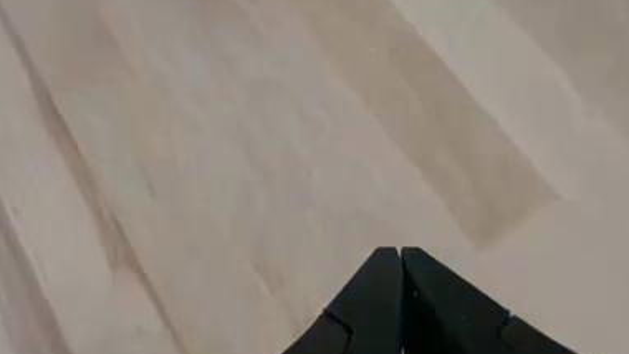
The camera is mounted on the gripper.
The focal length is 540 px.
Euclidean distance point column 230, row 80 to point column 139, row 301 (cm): 12
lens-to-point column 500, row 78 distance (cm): 28
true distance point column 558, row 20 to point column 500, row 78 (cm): 5
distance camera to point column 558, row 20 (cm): 28
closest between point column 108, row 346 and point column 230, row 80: point column 108, row 346
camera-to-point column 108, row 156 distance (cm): 29
